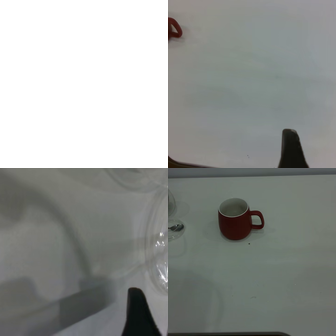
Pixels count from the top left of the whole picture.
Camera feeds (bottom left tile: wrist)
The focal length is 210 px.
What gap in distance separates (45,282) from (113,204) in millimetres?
62

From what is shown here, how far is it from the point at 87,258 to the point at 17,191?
0.163 ft

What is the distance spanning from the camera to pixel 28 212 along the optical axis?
0.319 ft

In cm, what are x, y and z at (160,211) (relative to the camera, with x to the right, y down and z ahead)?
(5.8, -3.1, 16.2)

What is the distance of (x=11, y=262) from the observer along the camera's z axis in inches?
3.72

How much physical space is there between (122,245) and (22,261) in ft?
0.219

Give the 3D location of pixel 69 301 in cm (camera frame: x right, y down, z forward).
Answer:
(-0.8, 2.7, 11.6)

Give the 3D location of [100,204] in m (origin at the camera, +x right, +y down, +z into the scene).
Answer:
(0.009, -0.027, 0.123)

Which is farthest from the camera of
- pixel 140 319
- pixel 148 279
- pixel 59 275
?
pixel 148 279

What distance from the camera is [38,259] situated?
0.102 metres

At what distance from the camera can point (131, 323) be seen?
0.283 feet

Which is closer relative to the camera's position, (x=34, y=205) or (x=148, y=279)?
(x=34, y=205)

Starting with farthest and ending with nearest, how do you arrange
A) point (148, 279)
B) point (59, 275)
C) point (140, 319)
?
point (148, 279) → point (59, 275) → point (140, 319)

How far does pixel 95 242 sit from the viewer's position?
12.4 centimetres

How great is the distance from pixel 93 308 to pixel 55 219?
0.058 metres

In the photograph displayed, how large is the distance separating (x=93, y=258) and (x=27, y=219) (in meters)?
0.045

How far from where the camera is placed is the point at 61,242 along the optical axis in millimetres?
109

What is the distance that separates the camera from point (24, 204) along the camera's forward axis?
3.77 inches

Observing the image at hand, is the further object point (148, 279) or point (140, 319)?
point (148, 279)

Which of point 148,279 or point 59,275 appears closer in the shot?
point 59,275

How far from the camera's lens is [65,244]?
0.364 ft

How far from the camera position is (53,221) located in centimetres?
10.5
